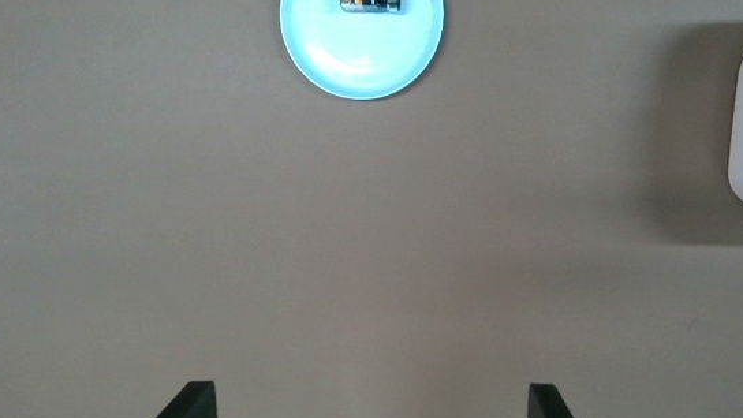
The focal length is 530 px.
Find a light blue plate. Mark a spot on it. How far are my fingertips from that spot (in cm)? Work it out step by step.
Where the fingertips would meet: at (372, 413), depth ~ 16.4 cm
Light blue plate: at (363, 56), depth ~ 61.3 cm
Ahead = object depth - fingertip depth = 61.3 - 16.4 = 44.9 cm
Right of the fingertips ~ -3.8 cm
Down from the fingertips ~ -24.4 cm
Total distance = sqrt(ahead**2 + right**2 + down**2) = sqrt(44.9**2 + (-3.8)**2 + (-24.4)**2) = 51.2 cm
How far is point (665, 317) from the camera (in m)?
0.660
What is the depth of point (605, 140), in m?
0.624
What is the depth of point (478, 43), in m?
0.611
